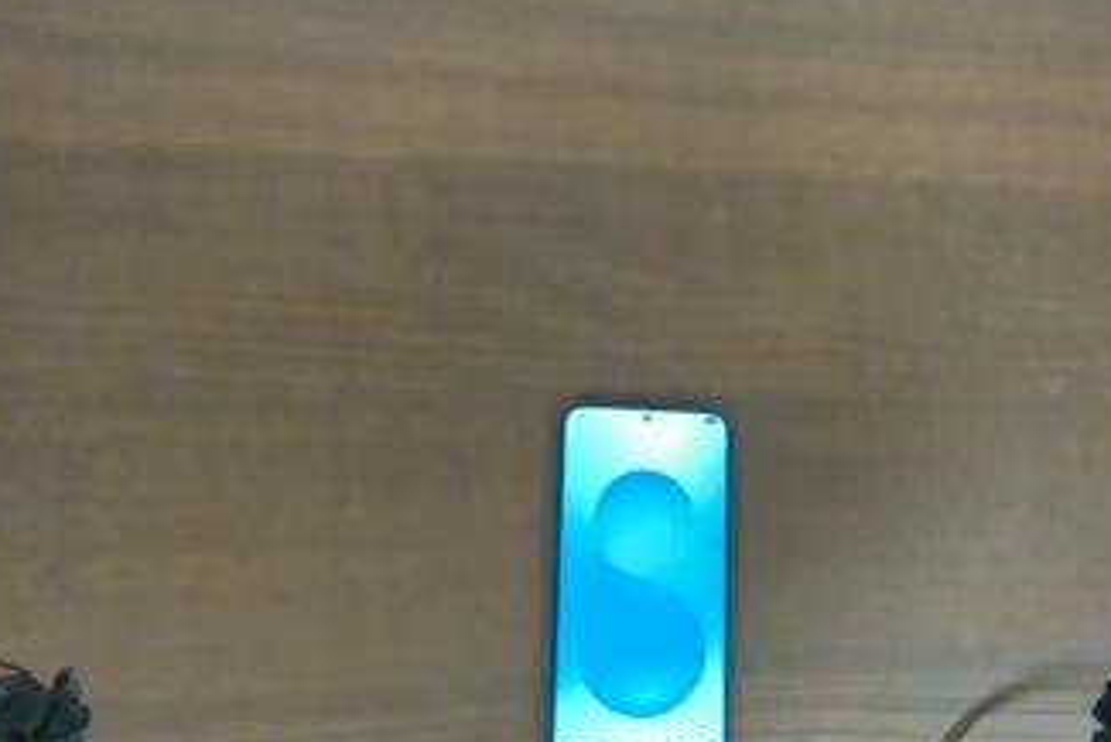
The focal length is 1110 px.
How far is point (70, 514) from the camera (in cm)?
44.9
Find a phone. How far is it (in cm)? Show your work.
Location: (647, 456)
Opposite edges: (558, 594), (729, 594)
Span in pixels = 729 - 558 = 171 px
Physical span ≈ 7.4 cm
Distance from the camera = focal length * physical span / span in pixels = 1110 * 7.4 / 171 = 48.0 cm
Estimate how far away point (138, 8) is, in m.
0.496
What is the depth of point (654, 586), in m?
0.477
